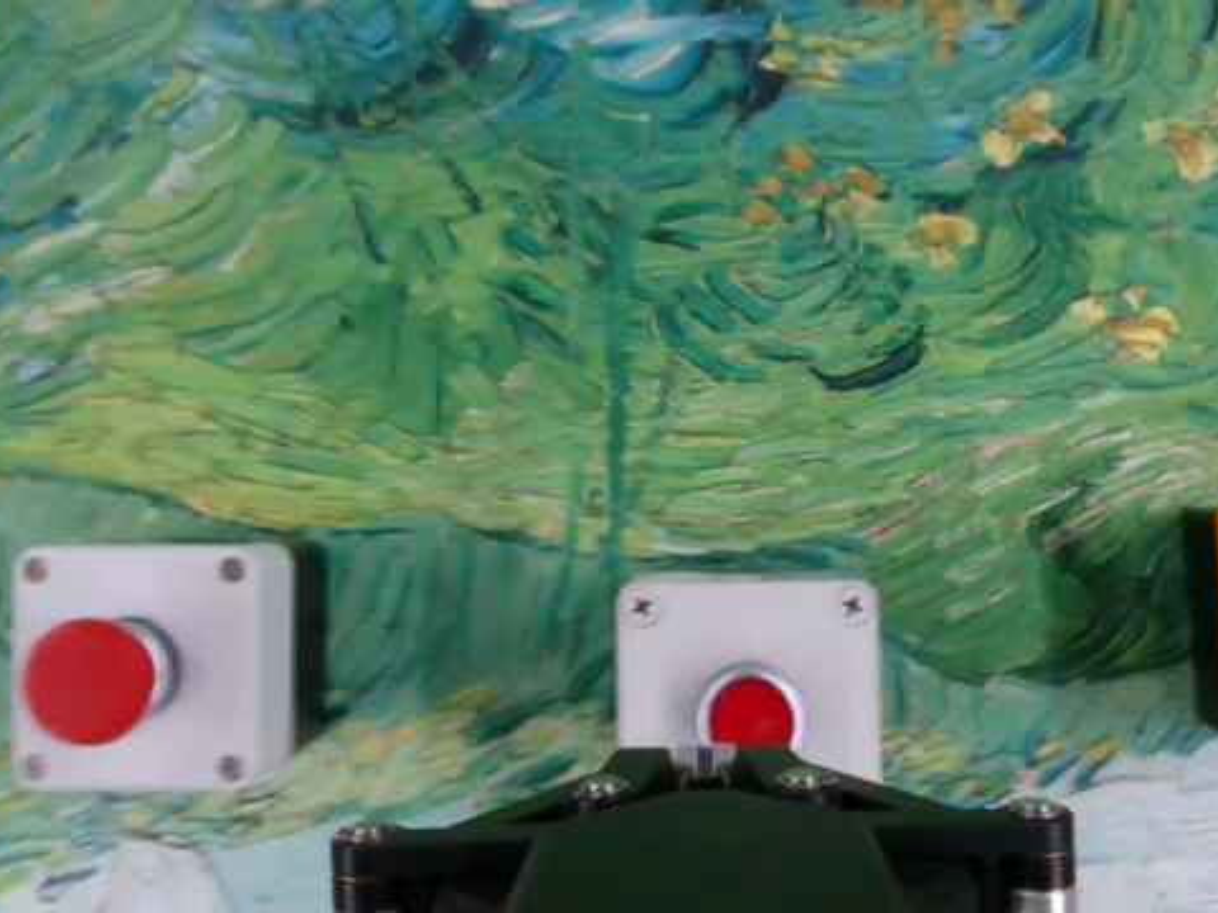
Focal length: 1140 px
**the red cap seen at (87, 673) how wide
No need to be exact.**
3 cm.

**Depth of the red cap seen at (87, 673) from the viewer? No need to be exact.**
31 cm.

